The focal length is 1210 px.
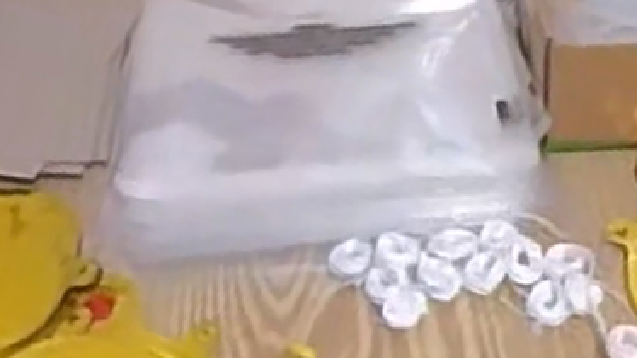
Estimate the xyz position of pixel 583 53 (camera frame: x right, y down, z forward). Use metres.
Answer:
(0.133, -0.063, 0.594)

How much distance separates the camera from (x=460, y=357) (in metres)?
0.537

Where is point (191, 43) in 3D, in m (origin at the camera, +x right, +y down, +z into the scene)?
(-0.072, -0.077, 0.693)

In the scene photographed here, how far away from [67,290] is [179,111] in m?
0.128

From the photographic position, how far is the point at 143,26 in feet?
2.349

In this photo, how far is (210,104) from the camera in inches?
25.92

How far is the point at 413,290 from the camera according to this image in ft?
1.834

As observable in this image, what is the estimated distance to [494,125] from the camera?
0.626m

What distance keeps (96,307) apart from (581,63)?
0.263m

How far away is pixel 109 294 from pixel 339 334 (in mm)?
110

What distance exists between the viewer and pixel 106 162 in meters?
0.642

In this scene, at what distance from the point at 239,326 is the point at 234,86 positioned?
0.524ft

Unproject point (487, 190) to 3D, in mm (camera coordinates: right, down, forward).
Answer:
(85, 6, 598)

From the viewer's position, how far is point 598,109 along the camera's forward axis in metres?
0.610

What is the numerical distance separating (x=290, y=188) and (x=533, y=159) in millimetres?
125

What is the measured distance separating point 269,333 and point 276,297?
0.020 m

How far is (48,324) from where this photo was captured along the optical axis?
56.4 cm

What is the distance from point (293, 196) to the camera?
0.611m
